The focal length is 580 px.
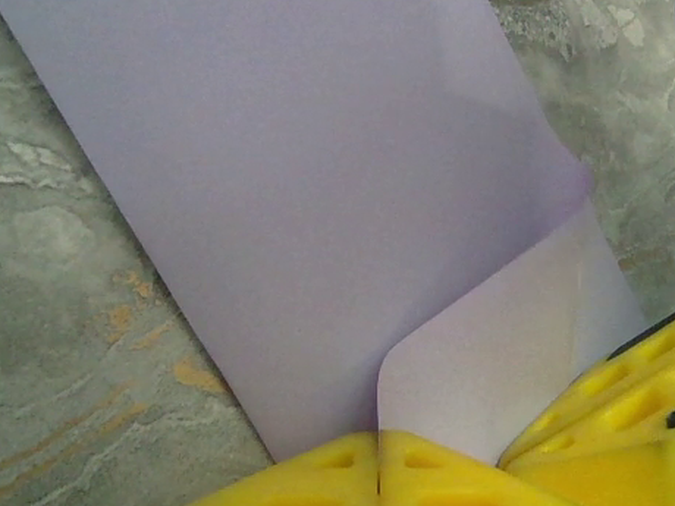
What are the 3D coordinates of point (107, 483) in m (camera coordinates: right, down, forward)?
(-0.031, 0.031, 0.078)

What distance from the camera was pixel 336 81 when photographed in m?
0.11

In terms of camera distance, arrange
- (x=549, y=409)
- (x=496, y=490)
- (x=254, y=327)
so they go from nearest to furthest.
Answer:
1. (x=496, y=490)
2. (x=254, y=327)
3. (x=549, y=409)

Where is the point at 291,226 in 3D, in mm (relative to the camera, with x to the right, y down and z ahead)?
(-8, -4, 98)

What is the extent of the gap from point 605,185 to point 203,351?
11.2 centimetres

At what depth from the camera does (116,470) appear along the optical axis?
79mm

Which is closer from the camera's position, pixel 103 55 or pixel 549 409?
pixel 103 55

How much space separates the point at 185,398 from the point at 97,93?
0.153 ft

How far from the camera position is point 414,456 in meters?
0.08

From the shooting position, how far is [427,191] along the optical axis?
0.11 metres

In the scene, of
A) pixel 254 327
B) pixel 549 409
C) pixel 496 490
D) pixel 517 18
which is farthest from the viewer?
pixel 517 18

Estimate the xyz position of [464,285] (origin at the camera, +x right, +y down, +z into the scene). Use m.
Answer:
(0.026, 0.006, 0.115)

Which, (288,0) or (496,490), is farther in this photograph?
(288,0)

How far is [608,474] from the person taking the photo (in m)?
0.09

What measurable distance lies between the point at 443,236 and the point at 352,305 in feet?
0.09

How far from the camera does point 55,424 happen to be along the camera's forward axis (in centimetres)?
7.6

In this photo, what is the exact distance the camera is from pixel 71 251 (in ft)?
0.27

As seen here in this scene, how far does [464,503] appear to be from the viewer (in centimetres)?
7.0

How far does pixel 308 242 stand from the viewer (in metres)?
0.10

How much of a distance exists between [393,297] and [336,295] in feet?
0.04

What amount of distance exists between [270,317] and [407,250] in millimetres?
31

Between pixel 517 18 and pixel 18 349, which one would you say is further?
pixel 517 18

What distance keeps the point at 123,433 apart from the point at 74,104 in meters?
0.05
